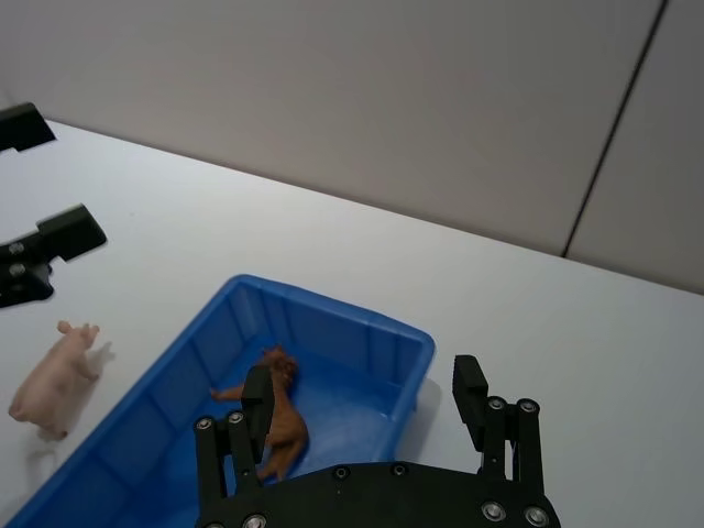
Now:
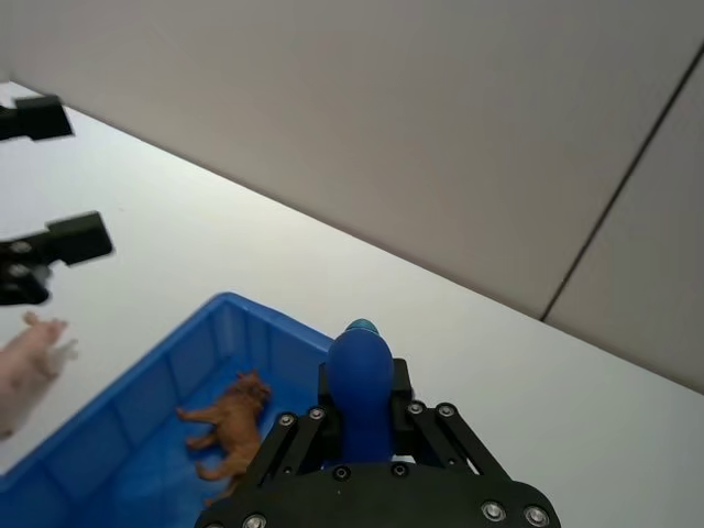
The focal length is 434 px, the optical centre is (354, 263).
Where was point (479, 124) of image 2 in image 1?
[467, 66]
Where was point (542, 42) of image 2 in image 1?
out of view
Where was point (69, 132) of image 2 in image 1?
[52, 138]
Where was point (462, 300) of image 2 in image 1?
[478, 249]
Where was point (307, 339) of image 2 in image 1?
[323, 307]
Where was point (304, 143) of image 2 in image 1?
[297, 119]
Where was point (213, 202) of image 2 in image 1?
[220, 193]
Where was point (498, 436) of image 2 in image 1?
[529, 375]
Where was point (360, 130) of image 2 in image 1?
[349, 95]
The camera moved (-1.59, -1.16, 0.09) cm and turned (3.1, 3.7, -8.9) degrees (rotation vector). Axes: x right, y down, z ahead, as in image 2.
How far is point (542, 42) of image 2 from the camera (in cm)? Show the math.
In image 1: out of view, so can't triangulate
Depth by eye: about 37.1 cm
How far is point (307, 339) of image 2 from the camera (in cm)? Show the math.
In image 1: (323, 307)
Lens distortion: small
With the camera's turn undone = (323, 307) rotated by (-3.1, -3.7, 8.9) degrees = (286, 324)
Shift in x = 286 - 307 = -21 px
Pixels from centre = 286 - 354 = -68 px
Depth = (focal length * move right - pixels from centre * move ahead) / shift = (434 * (-1.59) - (-68) * 0.09) / (-21) = (-690.06 - (-6.12)) / (-21) = -683.94 / (-21) = 32.6 cm
